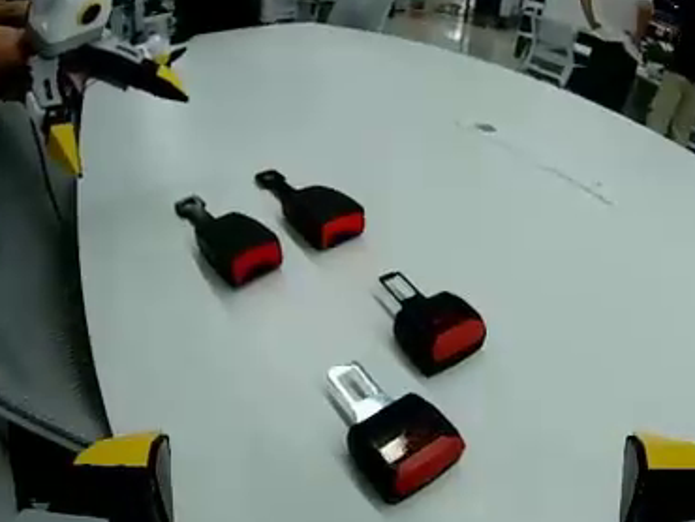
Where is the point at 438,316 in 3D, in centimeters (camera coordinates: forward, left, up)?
(25.4, -5.9, -3.6)

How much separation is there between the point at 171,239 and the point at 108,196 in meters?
0.145

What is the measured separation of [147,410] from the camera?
22.3 cm

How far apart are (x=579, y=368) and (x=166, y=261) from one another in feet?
1.188

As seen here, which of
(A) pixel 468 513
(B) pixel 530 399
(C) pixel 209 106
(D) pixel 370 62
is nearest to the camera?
(A) pixel 468 513

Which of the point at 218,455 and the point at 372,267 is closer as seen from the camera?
the point at 218,455

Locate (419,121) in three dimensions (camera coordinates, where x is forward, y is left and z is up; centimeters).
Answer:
(63.1, -11.8, 23.5)

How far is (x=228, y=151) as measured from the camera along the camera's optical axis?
0.508 m

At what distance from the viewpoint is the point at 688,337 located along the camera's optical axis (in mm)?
289

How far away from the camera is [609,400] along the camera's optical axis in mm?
237

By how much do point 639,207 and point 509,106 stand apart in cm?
36.5

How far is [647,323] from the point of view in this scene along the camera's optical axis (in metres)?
0.302

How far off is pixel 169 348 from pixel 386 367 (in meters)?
0.156

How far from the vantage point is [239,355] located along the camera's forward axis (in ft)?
0.867

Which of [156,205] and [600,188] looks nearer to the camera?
[156,205]

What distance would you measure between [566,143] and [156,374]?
2.430ft

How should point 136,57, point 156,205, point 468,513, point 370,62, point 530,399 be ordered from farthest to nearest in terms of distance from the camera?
1. point 370,62
2. point 156,205
3. point 136,57
4. point 530,399
5. point 468,513

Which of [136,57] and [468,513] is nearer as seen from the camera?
[468,513]

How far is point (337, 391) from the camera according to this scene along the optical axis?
9.66 inches

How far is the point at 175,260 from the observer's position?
0.342 meters

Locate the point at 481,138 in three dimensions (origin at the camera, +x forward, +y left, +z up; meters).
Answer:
(0.620, -0.222, 0.209)

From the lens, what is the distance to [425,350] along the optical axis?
0.249 metres

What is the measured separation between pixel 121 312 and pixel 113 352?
4.2 cm
